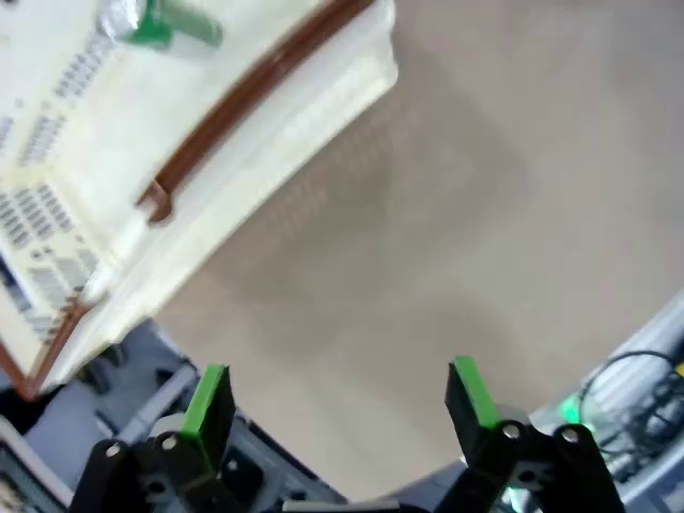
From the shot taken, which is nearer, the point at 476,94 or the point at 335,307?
the point at 476,94

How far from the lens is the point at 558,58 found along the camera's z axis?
278 millimetres

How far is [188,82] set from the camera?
340mm

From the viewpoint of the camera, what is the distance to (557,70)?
282mm

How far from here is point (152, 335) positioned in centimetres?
145.2

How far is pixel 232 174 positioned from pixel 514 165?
0.808ft

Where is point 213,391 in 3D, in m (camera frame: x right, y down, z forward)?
(-0.042, 0.042, 0.118)

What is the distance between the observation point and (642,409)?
487 millimetres

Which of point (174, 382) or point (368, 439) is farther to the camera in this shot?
point (174, 382)

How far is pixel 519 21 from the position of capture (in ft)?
0.903

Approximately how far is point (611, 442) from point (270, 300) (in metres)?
0.586

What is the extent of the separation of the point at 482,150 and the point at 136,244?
282 mm

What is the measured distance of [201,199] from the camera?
0.191 meters

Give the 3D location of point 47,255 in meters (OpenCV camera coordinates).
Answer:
(-0.311, -0.007, 0.328)

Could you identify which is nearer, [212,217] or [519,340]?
[212,217]

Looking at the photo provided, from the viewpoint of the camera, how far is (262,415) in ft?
1.435

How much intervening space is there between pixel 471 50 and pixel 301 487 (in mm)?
1721
